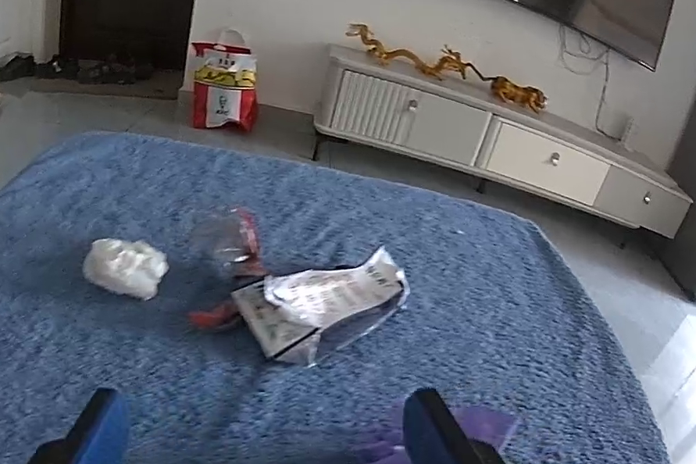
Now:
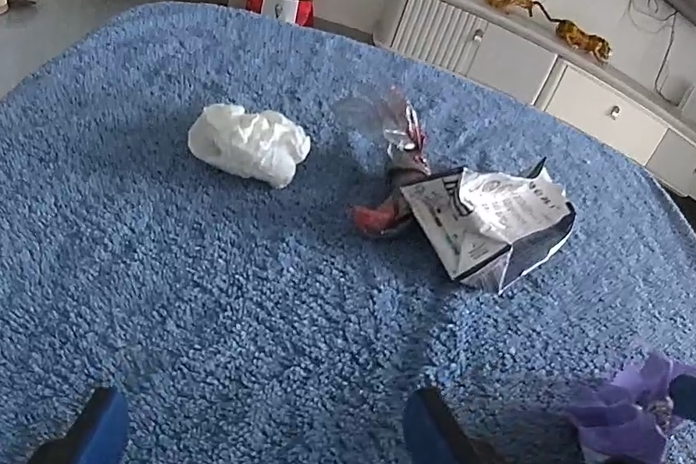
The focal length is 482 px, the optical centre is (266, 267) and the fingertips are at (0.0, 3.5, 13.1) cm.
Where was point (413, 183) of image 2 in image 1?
[240, 288]
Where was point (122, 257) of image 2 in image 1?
[33, 356]
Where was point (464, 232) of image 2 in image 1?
[280, 321]
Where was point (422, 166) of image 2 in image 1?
[257, 271]
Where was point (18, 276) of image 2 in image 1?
out of view
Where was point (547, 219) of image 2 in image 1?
[378, 298]
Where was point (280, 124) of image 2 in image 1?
[141, 253]
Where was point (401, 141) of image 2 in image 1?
[233, 256]
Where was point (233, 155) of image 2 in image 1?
[109, 279]
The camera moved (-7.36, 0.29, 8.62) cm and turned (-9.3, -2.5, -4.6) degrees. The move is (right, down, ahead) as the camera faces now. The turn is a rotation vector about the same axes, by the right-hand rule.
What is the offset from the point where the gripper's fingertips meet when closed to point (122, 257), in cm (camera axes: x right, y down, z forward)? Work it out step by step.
Same point in image 1: (33, 356)
Lens distortion: too large to triangulate
Depth by eye ~ 18.9 cm
Right of the camera ~ -5.9 cm
Down from the camera ~ -0.4 cm
From the fingertips = (right, down, depth) - fingertips = (-5.9, -0.4, 18.9) - (0.0, 3.5, 13.1) = (-5.9, -3.9, 5.8) cm
Would closing now pinch that exact spot? no
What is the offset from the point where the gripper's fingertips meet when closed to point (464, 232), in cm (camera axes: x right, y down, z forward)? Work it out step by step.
Same point in image 1: (280, 321)
Lens distortion: too large to triangulate
Depth by eye ~ 21.6 cm
Right of the camera ~ 9.5 cm
Down from the camera ~ -1.7 cm
From the fingertips = (right, down, depth) - fingertips = (9.5, -1.7, 21.6) - (0.0, 3.5, 13.1) = (9.5, -5.2, 8.5) cm
Would closing now pinch that exact spot? no
